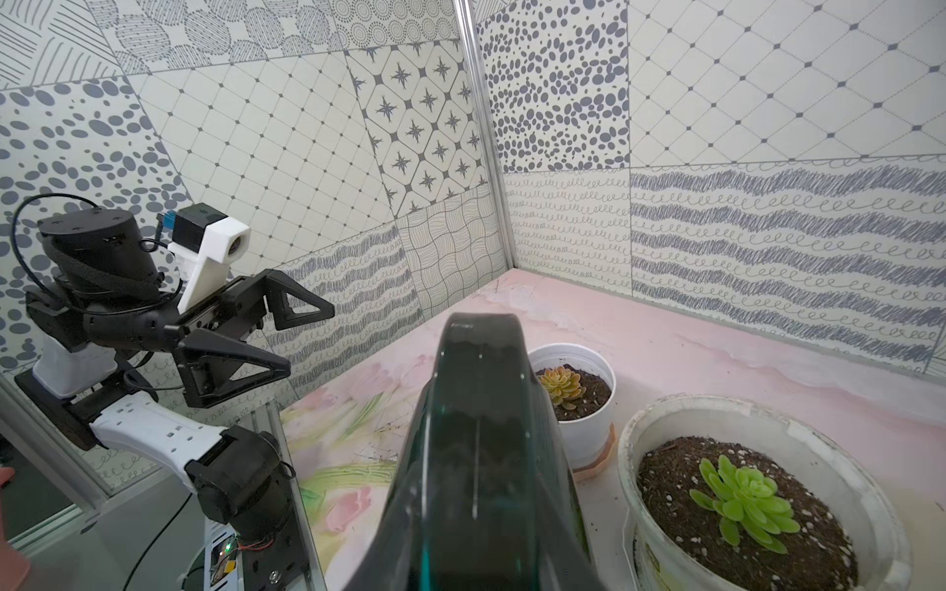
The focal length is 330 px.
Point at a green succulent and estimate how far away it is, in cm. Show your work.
Pixel: (747, 503)
Opposite edges: (729, 544), (760, 471)
Span in pixels = sqrt((760 - 729)^2 + (544 - 471)^2) = 79 px
Actual span ≈ 5.9 cm
Distance from the camera = focal length * actual span / span in pixels = 330 * 5.9 / 79 = 24.6 cm
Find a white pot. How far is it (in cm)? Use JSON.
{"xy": [734, 421], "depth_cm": 31.6}
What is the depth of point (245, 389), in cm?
29.7
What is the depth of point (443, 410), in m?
0.070
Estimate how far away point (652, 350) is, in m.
0.596
